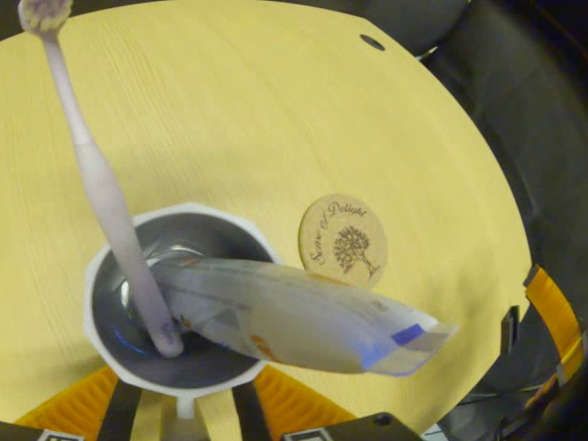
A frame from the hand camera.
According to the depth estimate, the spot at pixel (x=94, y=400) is 7.4 cm from the camera.
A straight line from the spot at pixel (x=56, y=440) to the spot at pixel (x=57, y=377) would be 14.8 cm long.
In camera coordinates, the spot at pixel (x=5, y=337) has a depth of 11.7 cm.
